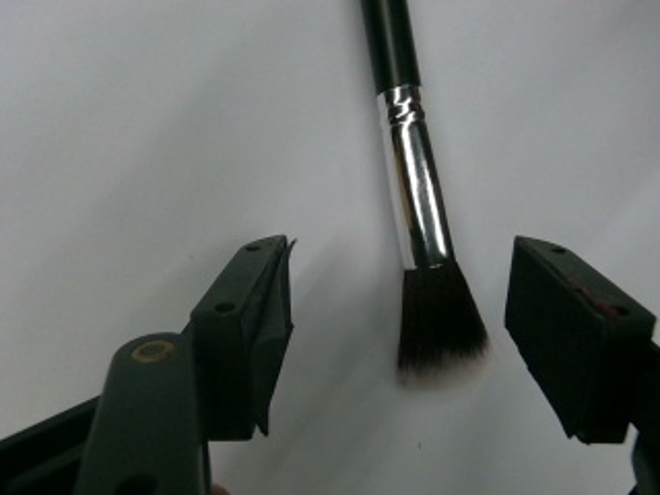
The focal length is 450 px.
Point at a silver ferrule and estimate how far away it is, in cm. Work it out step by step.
Position in the image: (421, 223)
Opposite edges: (394, 89), (430, 267)
Size in pixels = sqrt((430 - 394)**2 + (267 - 89)**2) = 182 px
True size ~ 4.5 cm
Depth = focal length * true size / size in pixels = 450 * 4.5 / 182 = 11.1 cm
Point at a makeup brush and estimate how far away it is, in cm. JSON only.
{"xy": [442, 335], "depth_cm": 11.3}
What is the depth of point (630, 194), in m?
0.13
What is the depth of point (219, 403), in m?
0.07
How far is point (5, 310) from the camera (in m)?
0.11
